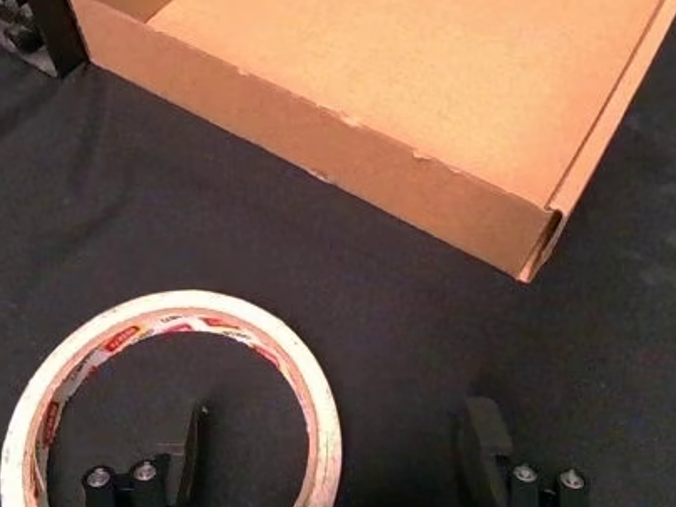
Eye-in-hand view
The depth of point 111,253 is 8.8 inches.
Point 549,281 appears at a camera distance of 8.7 inches.
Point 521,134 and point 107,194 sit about 6.2 inches from each other.
